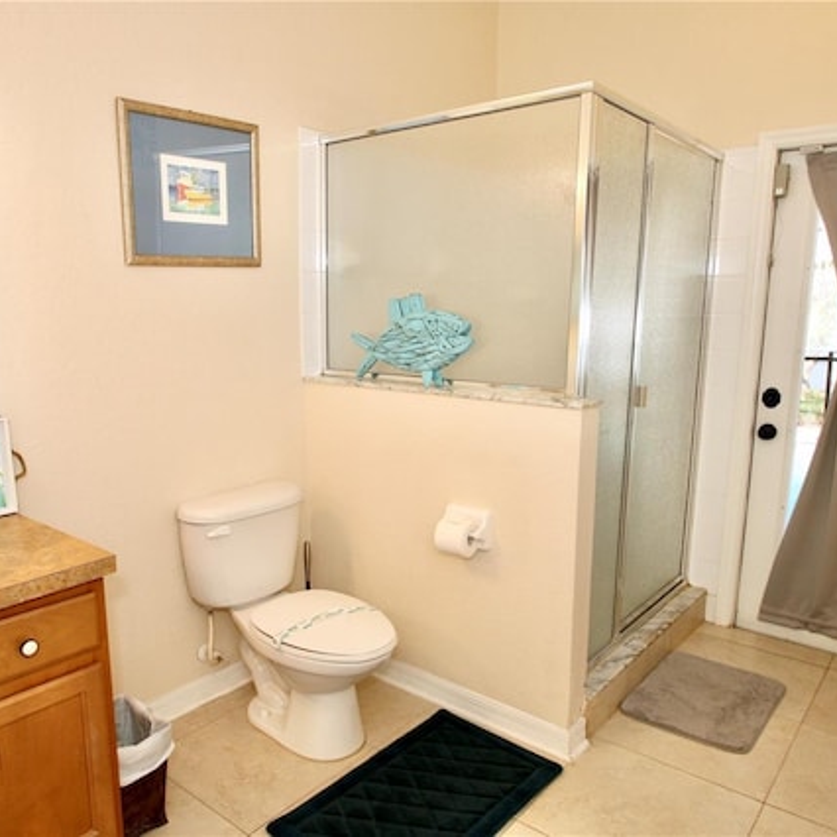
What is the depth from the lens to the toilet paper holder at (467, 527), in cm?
233.2
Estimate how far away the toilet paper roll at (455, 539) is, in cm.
232.2
